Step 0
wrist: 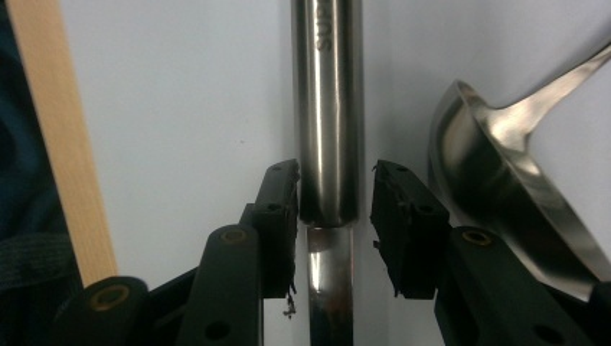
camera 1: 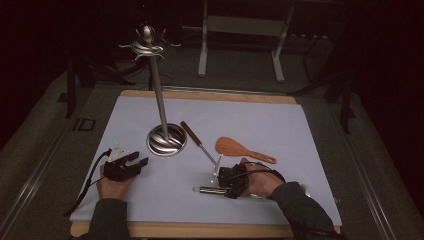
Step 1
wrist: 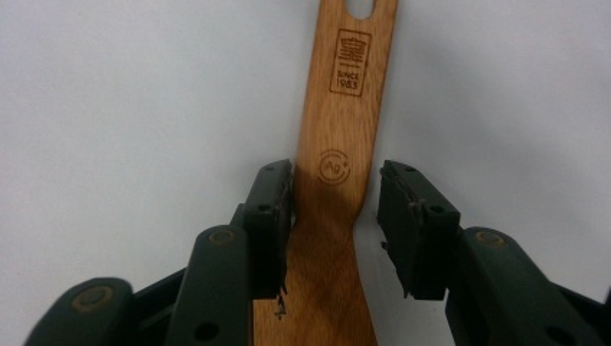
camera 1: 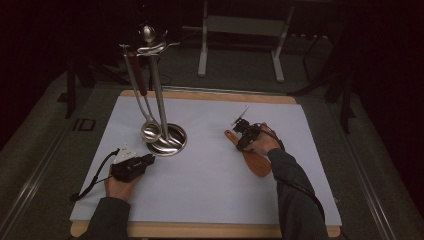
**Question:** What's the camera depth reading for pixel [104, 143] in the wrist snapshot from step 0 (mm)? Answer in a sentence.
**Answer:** The scene depth at pixel [104, 143] in the wrist snapshot from step 0 is 127 millimeters.

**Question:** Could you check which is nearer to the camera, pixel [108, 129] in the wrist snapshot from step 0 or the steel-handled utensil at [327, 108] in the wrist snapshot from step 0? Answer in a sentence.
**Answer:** Comparing how far pixel [108, 129] in the wrist snapshot from step 0 and the steel-handled utensil at [327, 108] in the wrist snapshot from step 0 are from the camera, the nearer is the steel-handled utensil at [327, 108] in the wrist snapshot from step 0.

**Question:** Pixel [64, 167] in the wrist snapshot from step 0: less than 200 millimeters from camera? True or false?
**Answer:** true

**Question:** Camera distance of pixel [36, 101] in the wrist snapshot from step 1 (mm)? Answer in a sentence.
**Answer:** Pixel [36, 101] in the wrist snapshot from step 1 has a depth from the camera of 105 millimeters.

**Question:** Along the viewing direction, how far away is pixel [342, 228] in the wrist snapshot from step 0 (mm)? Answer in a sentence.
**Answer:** The distance between the lens and pixel [342, 228] in the wrist snapshot from step 0 is 87 millimeters.

